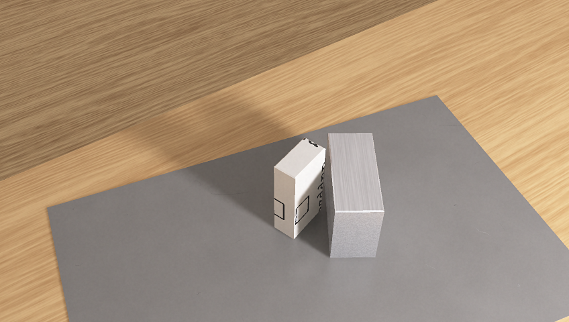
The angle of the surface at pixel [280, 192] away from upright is 0 degrees.
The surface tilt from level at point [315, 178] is 90 degrees.
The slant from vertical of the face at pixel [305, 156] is 90 degrees.
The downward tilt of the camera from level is 48 degrees.
